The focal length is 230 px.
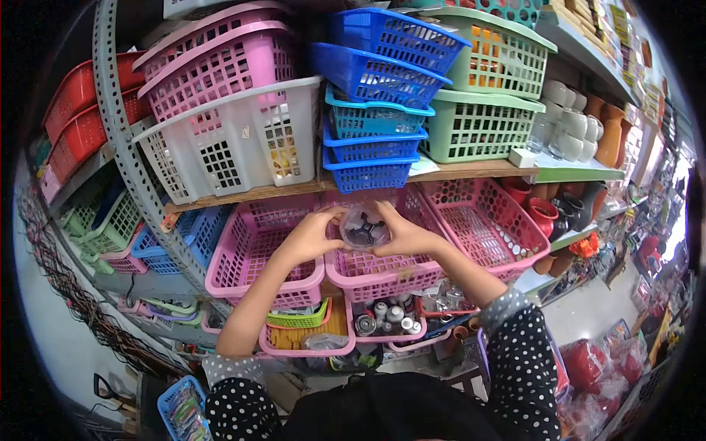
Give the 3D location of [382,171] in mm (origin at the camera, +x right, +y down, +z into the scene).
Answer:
(34, -65, 305)

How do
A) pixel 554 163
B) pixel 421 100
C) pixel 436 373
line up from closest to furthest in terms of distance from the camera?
pixel 421 100 → pixel 554 163 → pixel 436 373

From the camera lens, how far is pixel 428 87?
21.8 centimetres

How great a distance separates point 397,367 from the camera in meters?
1.281

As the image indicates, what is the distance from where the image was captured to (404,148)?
0.281 meters

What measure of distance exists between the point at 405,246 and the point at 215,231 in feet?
1.993

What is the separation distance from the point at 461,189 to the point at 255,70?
80.6 cm

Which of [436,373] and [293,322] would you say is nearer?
[293,322]

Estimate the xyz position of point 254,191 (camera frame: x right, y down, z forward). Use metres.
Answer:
(-0.177, -0.046, 0.355)

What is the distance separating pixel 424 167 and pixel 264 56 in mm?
314

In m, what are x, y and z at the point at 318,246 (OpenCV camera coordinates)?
(-0.067, 0.046, 0.370)

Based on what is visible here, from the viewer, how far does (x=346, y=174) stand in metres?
0.301

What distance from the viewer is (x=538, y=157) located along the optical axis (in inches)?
18.56

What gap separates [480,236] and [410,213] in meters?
0.274

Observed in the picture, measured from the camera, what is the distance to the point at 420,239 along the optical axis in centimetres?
35.5

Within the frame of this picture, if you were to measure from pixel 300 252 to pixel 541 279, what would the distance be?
1.388m

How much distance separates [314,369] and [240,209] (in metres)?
0.935

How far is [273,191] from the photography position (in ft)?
1.183

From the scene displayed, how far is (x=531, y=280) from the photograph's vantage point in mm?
1000

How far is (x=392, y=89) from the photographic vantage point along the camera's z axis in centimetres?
21.3

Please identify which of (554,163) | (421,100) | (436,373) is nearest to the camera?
(421,100)

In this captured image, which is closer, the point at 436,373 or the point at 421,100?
the point at 421,100
